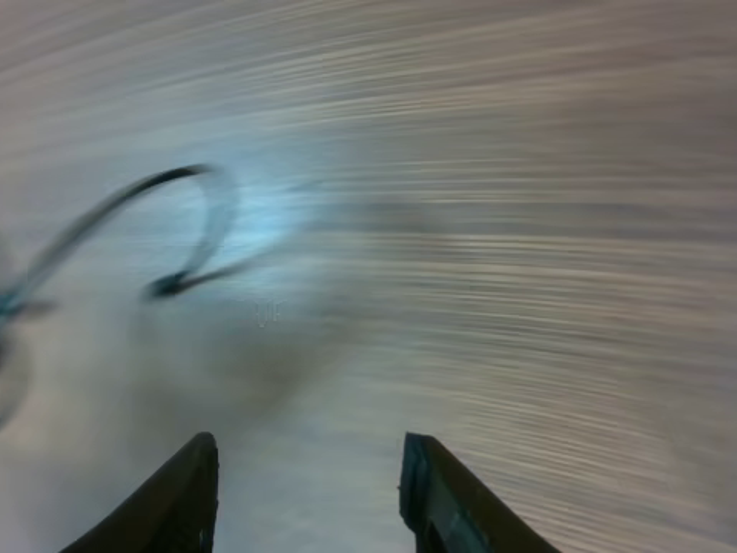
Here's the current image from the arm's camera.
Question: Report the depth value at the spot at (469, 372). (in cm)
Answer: 21.2

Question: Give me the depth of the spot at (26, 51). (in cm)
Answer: 34.8

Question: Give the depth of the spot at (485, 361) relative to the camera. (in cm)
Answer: 21.0

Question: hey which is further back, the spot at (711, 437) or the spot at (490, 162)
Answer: spot at (490, 162)

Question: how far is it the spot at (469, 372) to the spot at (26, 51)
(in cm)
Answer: 39.0

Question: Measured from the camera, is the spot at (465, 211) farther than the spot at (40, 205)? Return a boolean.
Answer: False

